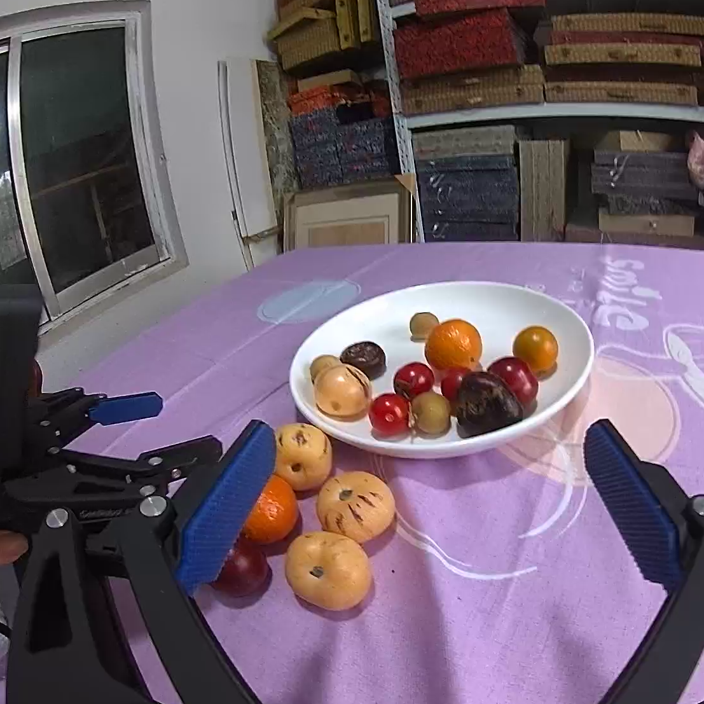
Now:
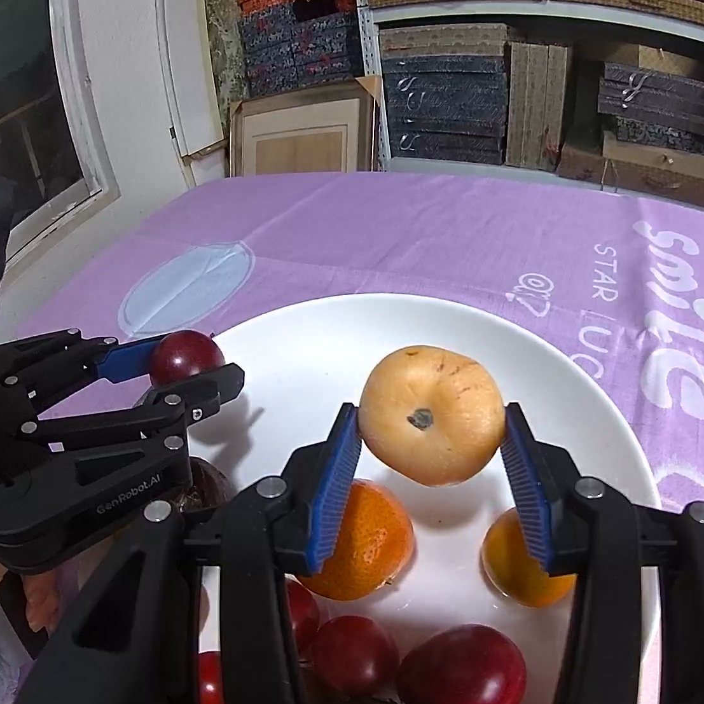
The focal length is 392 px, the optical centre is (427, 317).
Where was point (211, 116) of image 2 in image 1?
[267, 204]
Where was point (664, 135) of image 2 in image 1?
[648, 204]
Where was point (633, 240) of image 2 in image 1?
[597, 265]
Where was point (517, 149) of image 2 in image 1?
[530, 232]
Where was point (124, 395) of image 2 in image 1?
[283, 347]
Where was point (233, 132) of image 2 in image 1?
[287, 220]
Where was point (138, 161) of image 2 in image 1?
[205, 237]
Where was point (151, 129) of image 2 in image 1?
[215, 210]
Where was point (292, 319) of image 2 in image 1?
[406, 294]
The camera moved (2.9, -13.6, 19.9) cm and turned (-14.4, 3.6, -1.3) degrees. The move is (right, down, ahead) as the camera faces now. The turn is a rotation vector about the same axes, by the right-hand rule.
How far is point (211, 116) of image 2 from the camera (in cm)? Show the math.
Same point in image 1: (267, 204)
Lens distortion: too large to triangulate
Estimated depth ≈ 122.8 cm
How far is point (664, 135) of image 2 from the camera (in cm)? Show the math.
Same point in image 1: (648, 204)
Lens distortion: too large to triangulate
Estimated depth ≈ 85.2 cm
